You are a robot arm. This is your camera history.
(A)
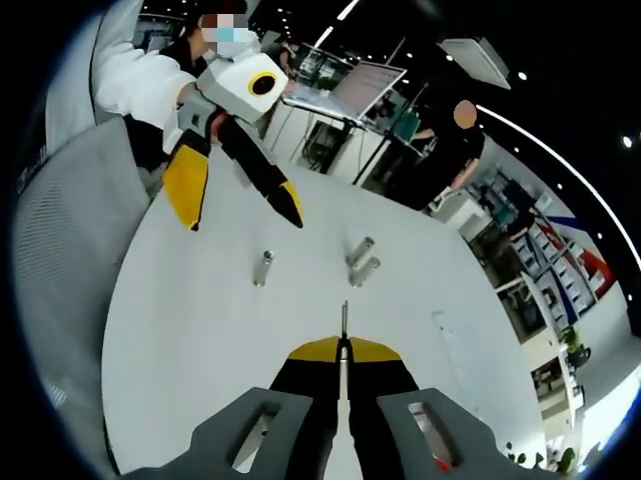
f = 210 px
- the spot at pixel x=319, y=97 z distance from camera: 72.2 cm.
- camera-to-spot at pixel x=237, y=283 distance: 26.2 cm.
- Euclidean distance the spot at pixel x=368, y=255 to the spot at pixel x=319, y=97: 69.9 cm.
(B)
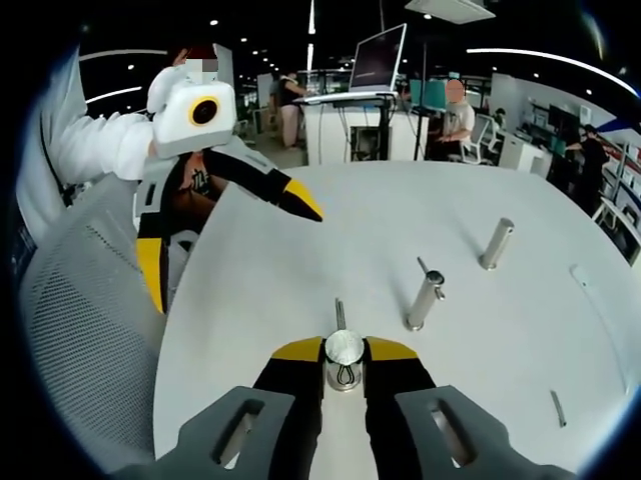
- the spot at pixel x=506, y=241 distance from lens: 18.0 cm.
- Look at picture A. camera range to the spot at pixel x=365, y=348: 9.6 cm.
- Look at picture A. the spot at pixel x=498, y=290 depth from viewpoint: 224.2 cm.
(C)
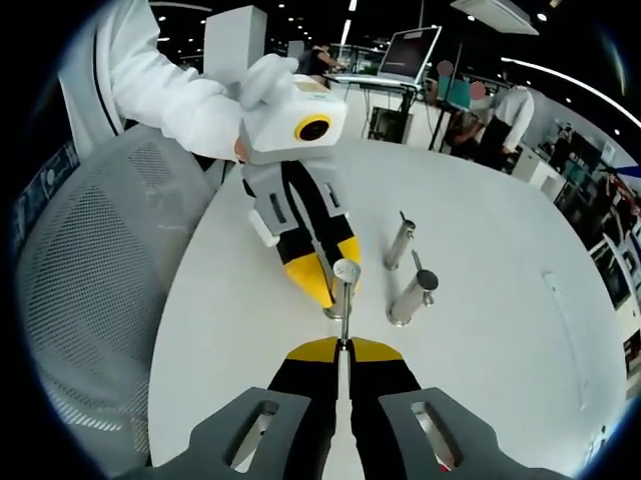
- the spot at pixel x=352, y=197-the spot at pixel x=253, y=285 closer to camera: The spot at pixel x=253, y=285.
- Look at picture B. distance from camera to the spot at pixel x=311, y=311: 18.4 cm.
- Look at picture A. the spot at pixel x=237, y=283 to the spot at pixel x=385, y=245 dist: 36.2 cm.
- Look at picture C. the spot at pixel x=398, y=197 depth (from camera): 33.3 cm.
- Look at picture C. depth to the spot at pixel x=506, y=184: 50.2 cm.
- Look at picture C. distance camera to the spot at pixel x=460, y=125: 159.9 cm.
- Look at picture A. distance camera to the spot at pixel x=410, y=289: 44.3 cm.
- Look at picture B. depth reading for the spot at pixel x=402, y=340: 15.7 cm.
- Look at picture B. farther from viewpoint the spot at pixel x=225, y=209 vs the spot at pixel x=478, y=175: The spot at pixel x=478, y=175.
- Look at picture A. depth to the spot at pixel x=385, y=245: 51.1 cm.
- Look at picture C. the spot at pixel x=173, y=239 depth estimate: 22.7 cm.
